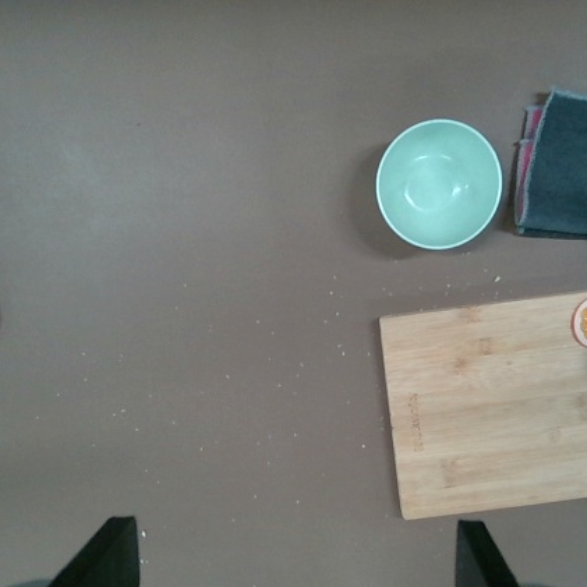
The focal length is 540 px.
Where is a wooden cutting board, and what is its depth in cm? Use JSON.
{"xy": [497, 424], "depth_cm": 59.9}
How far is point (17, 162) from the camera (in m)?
0.560
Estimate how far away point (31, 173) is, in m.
0.562
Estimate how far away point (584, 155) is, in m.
0.538
